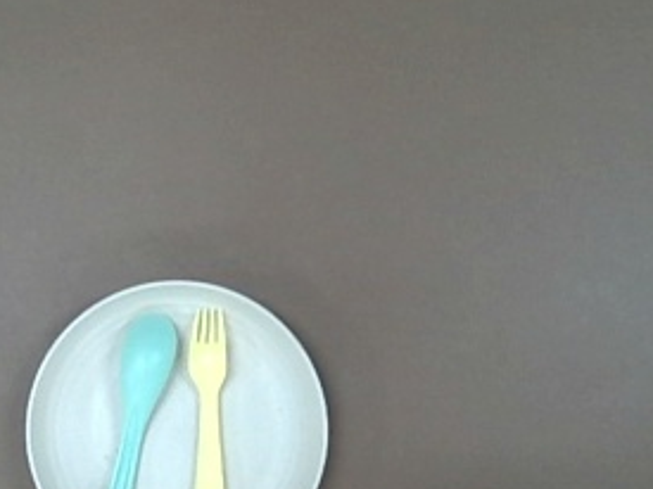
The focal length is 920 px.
estimated depth of point <651, 77>: 0.68 m
sensor-to-point <371, 236> distance: 0.64 m
point <606, 51> distance to camera: 0.68 m
3D dist point <606, 51> to point <184, 129>: 0.29 m
